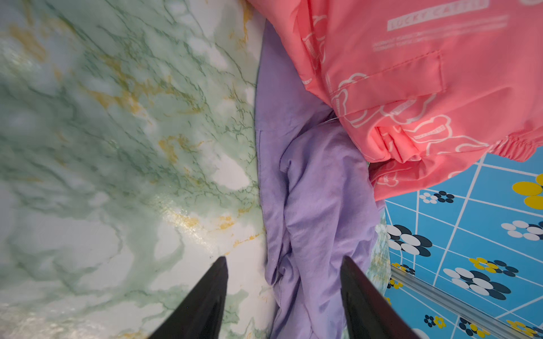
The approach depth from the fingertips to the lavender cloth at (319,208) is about 0.100 m.
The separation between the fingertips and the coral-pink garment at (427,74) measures 0.124 m.
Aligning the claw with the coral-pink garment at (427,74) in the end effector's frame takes 0.081 m to the right and 0.079 m up.
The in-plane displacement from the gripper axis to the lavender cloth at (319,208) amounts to 0.043 m to the right and 0.051 m down.
